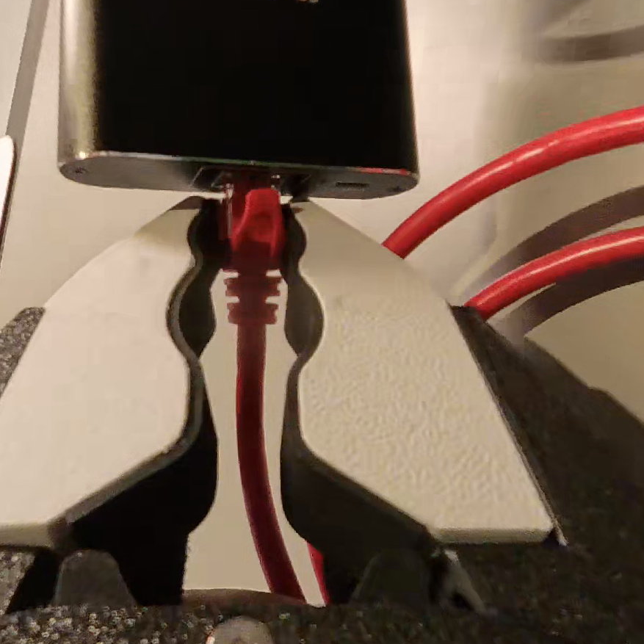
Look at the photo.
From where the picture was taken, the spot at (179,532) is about 78 millimetres away.
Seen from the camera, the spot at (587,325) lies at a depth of 132 millimetres.
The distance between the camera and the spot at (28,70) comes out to 409 millimetres.
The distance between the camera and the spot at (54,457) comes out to 69 millimetres.
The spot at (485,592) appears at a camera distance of 64 millimetres.
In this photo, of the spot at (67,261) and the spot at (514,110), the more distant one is the spot at (67,261).
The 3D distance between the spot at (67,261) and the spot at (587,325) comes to 270 millimetres.
